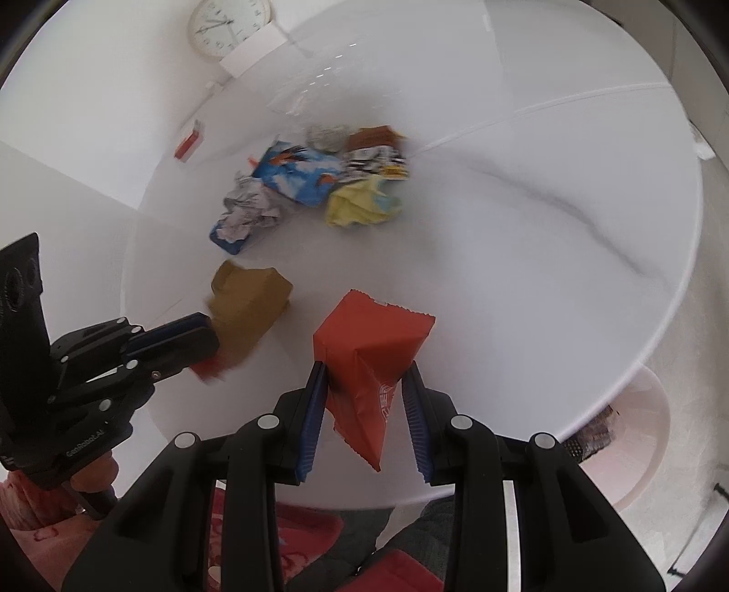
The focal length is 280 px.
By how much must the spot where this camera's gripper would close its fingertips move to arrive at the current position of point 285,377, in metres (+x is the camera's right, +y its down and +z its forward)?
(-0.061, 0.023, 0.078)

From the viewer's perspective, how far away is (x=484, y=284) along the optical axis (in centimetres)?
15.8

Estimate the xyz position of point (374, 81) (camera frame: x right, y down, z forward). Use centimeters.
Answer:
(1.4, -26.0, 25.9)

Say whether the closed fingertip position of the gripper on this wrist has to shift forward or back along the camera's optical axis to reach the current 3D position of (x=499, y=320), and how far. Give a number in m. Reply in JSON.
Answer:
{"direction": "forward", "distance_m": 0.020}

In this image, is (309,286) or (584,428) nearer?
(584,428)

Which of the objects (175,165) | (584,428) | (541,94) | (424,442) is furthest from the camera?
(175,165)

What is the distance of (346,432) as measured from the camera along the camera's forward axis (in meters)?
0.116

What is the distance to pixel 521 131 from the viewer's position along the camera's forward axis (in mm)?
166

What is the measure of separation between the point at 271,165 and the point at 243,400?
0.691 ft

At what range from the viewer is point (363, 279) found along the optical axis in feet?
0.647

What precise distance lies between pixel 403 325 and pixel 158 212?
25.52 inches

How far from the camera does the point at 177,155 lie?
53.3cm

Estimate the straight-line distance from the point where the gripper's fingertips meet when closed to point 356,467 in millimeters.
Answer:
83

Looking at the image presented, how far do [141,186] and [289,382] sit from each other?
1199 millimetres

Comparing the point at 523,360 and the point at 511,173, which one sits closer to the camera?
the point at 523,360

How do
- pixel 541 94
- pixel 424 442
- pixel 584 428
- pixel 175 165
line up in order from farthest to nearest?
pixel 175 165
pixel 541 94
pixel 584 428
pixel 424 442

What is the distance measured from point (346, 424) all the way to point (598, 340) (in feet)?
0.475

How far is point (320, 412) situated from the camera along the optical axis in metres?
0.096

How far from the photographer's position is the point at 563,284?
135mm

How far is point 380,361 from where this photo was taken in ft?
0.329

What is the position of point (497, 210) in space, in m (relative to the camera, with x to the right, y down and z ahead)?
(0.089, -0.060, 0.164)

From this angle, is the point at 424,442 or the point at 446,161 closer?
the point at 424,442

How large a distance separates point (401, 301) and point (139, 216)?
0.845 m

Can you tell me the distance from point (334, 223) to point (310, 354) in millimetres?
98

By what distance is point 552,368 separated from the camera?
0.420 feet

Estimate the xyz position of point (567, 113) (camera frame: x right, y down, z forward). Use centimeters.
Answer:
(17.2, -15.8, 14.8)

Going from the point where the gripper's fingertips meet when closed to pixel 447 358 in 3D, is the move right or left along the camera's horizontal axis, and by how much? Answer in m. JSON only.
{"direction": "right", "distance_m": 0.048}
